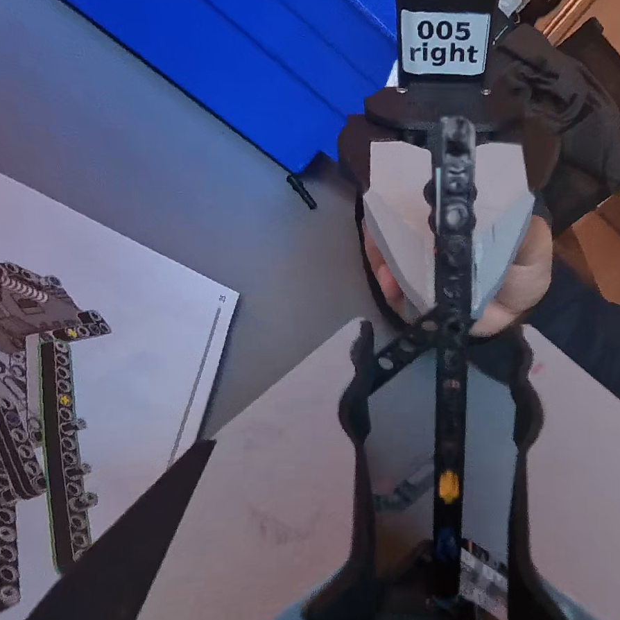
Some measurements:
<question>Length of the straight line joining the long holed beam at pixel column 454, row 384 and the point at column 31, row 265? Answer in a sentence.</question>
<answer>I'd say 158 mm.</answer>
<question>Length of the straight line joining the point at column 49, row 223 and the point at column 424, row 318? Answer in a sentence.</question>
<answer>I'd say 152 mm.</answer>
<question>Length of the straight line joining the point at column 531, row 78 and the point at column 13, row 315? Answer in a sentence.</question>
<answer>I'd say 1113 mm.</answer>
<question>Length of the straight line joining the point at column 381, row 567 and the point at column 136, row 179? Answer in a sentence.</question>
<answer>I'd say 205 mm.</answer>
<question>What's the z-distance of the point at column 136, row 179 from the camera? Tell me briefly.</question>
<answer>Close to 292 mm.</answer>
<question>depth check: the point at column 381, row 567 beyond the point at column 424, row 318?</question>
<answer>yes</answer>
